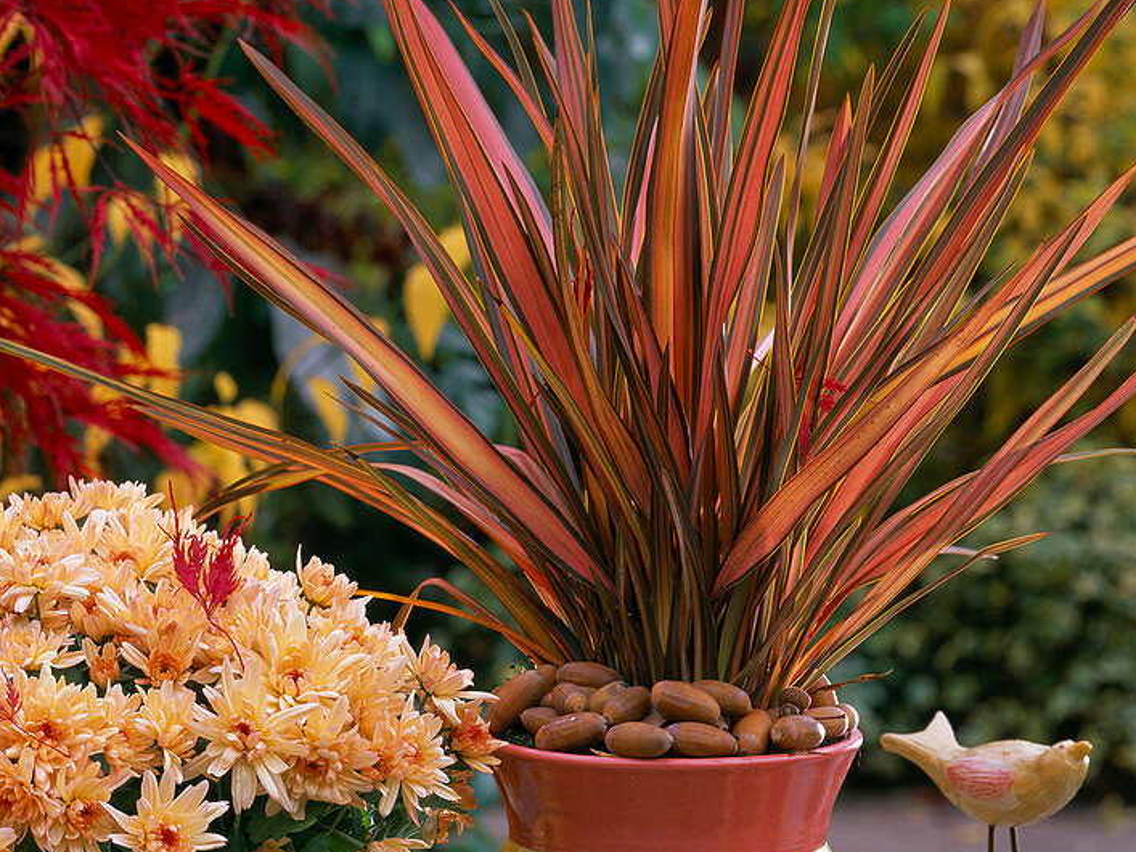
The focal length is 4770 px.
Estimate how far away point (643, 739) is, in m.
1.89
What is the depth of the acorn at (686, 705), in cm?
190.1
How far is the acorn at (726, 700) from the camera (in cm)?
190.7
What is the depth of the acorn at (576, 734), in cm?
190.9
